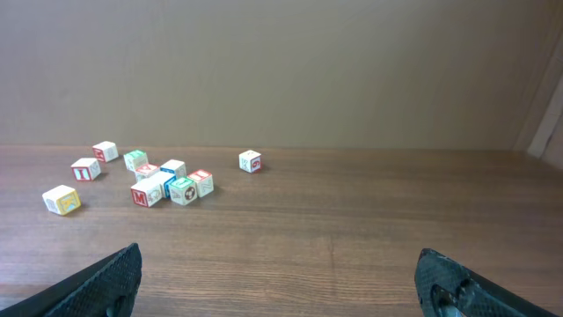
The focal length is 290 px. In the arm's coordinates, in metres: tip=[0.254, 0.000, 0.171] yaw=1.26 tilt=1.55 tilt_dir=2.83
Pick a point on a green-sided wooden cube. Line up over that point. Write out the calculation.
Green-sided wooden cube: at (182, 186)
Where the gripper would land: below the picture
Error right in the picture ≈ -0.144 m
Error up in the picture ≈ 0.296 m
Picture right, in the arm's axes = (cos(yaw), sin(yaw)) = (cos(1.26), sin(1.26)) = (0.306, 0.952)
Picture up, in the arm's axes = (-sin(yaw), cos(yaw)) = (-0.952, 0.306)
Move = error right × picture right + error up × picture up = -0.144 × (0.306, 0.952) + 0.296 × (-0.952, 0.306) = (-0.326, -0.047) m
Target = tip + move = (0.254, 0.000) + (-0.326, -0.047) = (-0.072, -0.047) m
Length of the move = √((-0.326)² + (-0.047)²) = 0.329 m
Lined up already (within 0.02 m)? 0.329 ≥ 0.02, so no
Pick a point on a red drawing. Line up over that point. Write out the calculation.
Red drawing: at (139, 196)
Where the gripper would land: below the picture
Error right in the picture ≈ -0.210 m
Error up in the picture ≈ 0.287 m
Picture right, in the arm's axes = (cos(yaw), sin(yaw)) = (cos(1.26), sin(1.26)) = (0.306, 0.952)
Picture up, in the arm's axes = (-sin(yaw), cos(yaw)) = (-0.952, 0.306)
Move = error right × picture right + error up × picture up = -0.210 × (0.306, 0.952) + 0.287 × (-0.952, 0.306) = (-0.337, -0.112) m
Target = tip + move = (0.254, 0.000) + (-0.337, -0.112) = (-0.083, -0.112) m
Length of the move = √((-0.337)² + (-0.112)²) = 0.355 m
Lined up already (within 0.02 m)? 0.355 ≥ 0.02, so no
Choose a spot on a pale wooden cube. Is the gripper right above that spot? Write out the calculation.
Pale wooden cube: at (62, 199)
Where the gripper would land: below the picture
Error right in the picture ≈ -0.311 m
Error up in the picture ≈ 0.267 m
Picture right, in the arm's axes = (cos(yaw), sin(yaw)) = (cos(1.26), sin(1.26)) = (0.306, 0.952)
Picture up, in the arm's axes = (-sin(yaw), cos(yaw)) = (-0.952, 0.306)
Move = error right × picture right + error up × picture up = -0.311 × (0.306, 0.952) + 0.267 × (-0.952, 0.306) = (-0.349, -0.214) m
Target = tip + move = (0.254, 0.000) + (-0.349, -0.214) = (-0.095, -0.214) m
Length of the move = √((-0.349)² + (-0.214)²) = 0.409 m
Lined up (within 0.02 m)? 0.409 ≥ 0.02, so no
